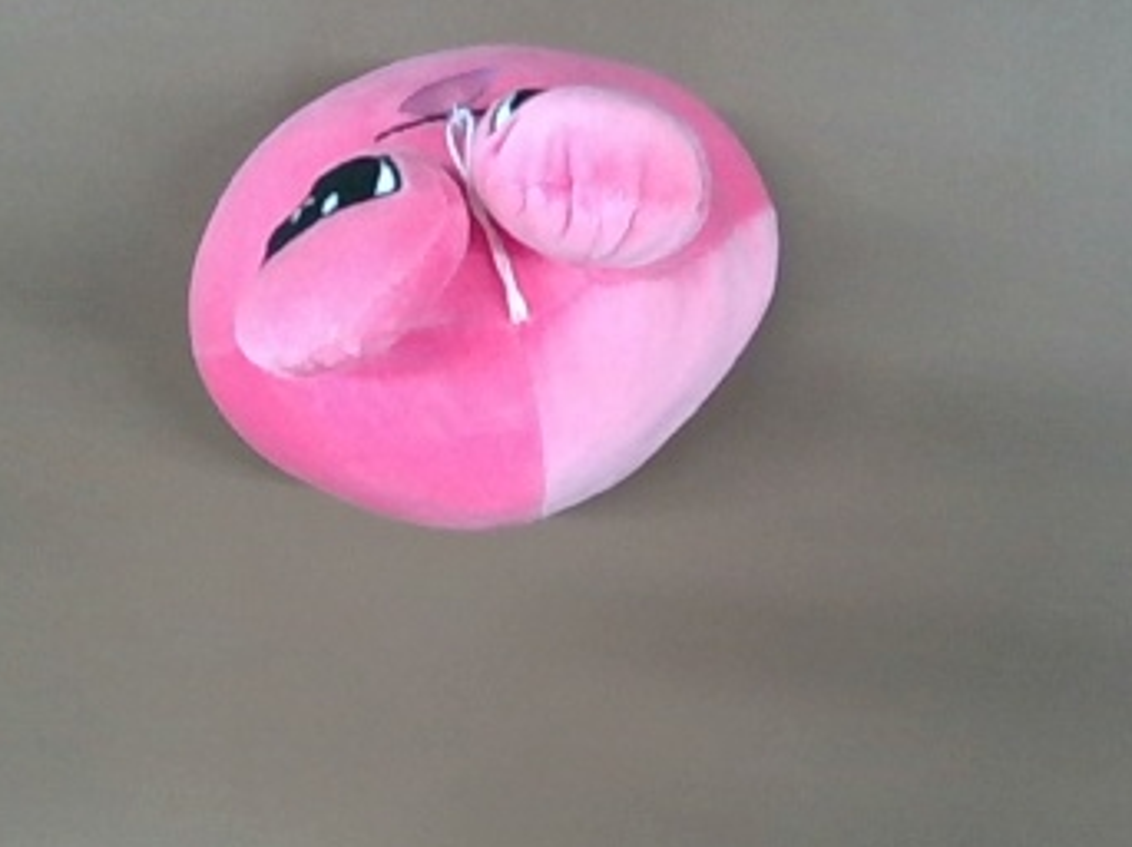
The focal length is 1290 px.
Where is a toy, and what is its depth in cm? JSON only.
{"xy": [484, 269], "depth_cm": 31.4}
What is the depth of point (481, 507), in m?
0.370
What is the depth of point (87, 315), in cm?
47.5
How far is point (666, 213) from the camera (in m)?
0.276
